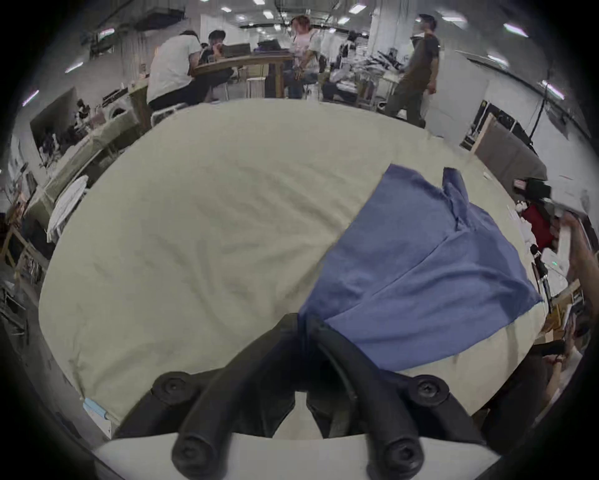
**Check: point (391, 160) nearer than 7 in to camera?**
No

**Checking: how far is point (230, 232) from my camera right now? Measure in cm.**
22.9 cm or so.

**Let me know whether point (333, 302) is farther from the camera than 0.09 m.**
Yes

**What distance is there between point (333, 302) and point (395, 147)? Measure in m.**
roughly 0.526 m

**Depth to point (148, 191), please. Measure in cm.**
It's roughly 27.2 cm from the lens.

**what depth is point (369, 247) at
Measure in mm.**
I'd estimate 224 mm.

